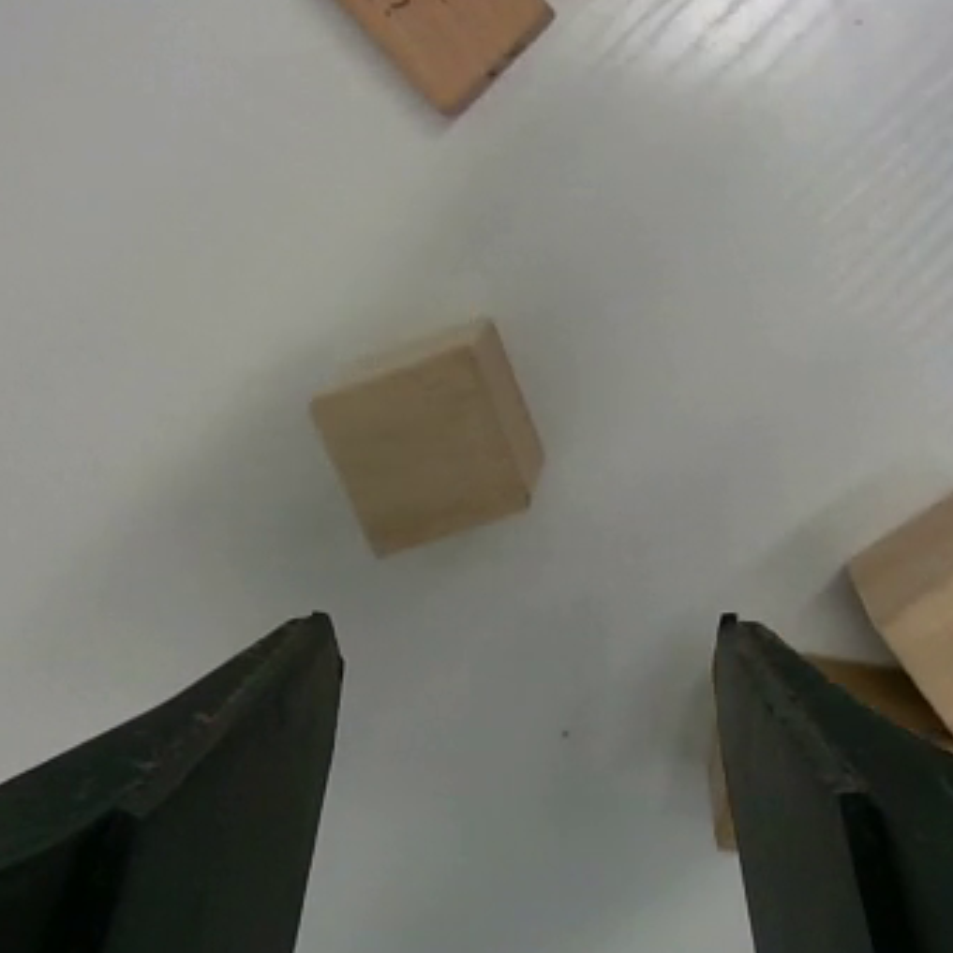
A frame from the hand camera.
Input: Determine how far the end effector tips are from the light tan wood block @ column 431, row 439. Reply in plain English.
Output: Measured at the fingertips, my distance to the light tan wood block @ column 431, row 439 is 4.7 cm.
